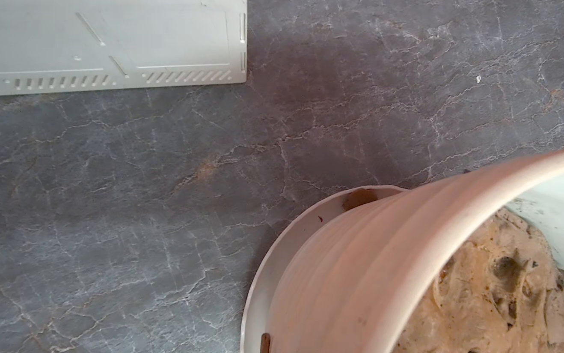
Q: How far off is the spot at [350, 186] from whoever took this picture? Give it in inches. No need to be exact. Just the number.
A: 10
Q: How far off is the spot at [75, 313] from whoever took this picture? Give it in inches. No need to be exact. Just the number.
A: 8
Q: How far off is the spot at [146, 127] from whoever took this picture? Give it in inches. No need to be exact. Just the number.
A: 9
